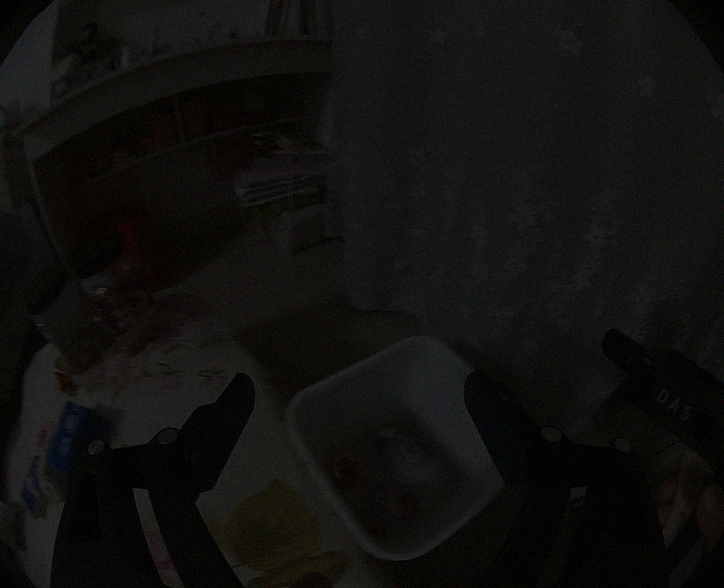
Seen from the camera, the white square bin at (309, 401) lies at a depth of 313 mm.
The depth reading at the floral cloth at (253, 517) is 198 mm.
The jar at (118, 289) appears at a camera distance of 286 mm.
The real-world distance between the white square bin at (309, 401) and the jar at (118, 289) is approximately 302 mm.
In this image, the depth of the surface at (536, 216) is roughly 310 mm.
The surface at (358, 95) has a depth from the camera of 444 mm.
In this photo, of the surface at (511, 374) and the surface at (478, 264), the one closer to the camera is the surface at (478, 264).
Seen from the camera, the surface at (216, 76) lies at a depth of 533 mm.
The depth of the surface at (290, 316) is 772 mm.
